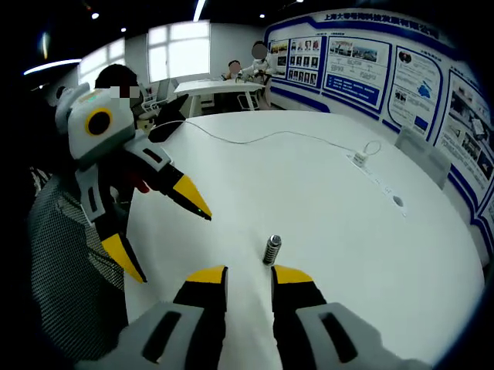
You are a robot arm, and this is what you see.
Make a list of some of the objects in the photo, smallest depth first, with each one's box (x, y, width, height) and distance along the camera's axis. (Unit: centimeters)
metal spring bolt: [262, 235, 20, 30], 16.4 cm
white power adapter: [353, 152, 15, 15], 38.5 cm
white table: [174, 79, 91, 39], 161.2 cm

